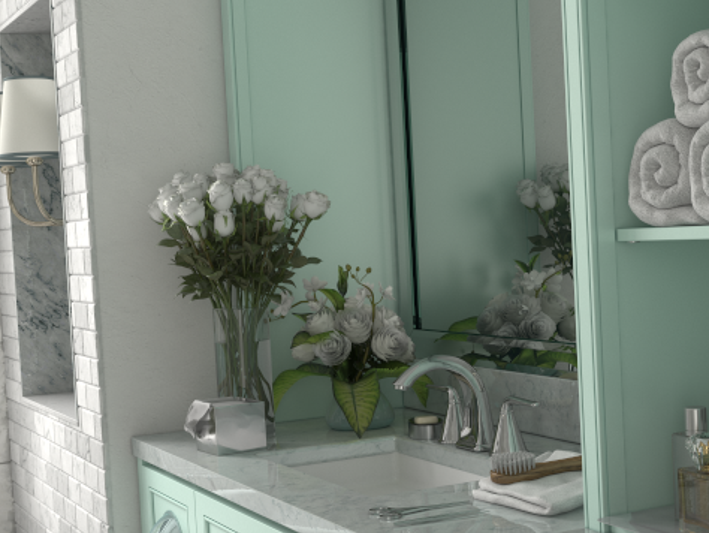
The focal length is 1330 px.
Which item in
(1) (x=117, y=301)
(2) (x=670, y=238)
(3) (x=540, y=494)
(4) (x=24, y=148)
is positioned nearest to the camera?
(2) (x=670, y=238)

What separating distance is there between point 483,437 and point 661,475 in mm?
766

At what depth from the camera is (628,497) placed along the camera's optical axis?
1.97 metres

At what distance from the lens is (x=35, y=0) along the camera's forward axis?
354 centimetres

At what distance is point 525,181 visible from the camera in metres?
2.90

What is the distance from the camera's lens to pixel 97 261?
3.21 m

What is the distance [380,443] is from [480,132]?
75 centimetres

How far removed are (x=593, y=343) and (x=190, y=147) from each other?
1596 mm

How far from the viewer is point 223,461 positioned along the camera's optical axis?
2.80 meters

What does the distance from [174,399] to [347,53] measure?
979 mm

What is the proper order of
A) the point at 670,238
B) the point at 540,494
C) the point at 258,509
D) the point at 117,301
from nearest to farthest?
the point at 670,238 < the point at 540,494 < the point at 258,509 < the point at 117,301

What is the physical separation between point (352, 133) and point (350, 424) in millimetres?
838

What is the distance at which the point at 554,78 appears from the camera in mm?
2781

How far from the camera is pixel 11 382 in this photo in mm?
4217

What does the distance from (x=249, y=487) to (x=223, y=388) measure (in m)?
0.60

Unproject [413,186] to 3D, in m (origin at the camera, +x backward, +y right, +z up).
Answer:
(-3.39, 0.15, 0.20)

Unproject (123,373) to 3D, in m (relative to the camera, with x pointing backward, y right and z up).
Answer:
(-3.23, -0.56, -0.26)

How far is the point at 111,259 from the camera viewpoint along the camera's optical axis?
127 inches

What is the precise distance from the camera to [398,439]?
3016 millimetres

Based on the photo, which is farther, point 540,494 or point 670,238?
point 540,494

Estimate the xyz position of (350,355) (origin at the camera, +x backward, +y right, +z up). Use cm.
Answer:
(-313, -1, -21)

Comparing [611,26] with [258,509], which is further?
[258,509]
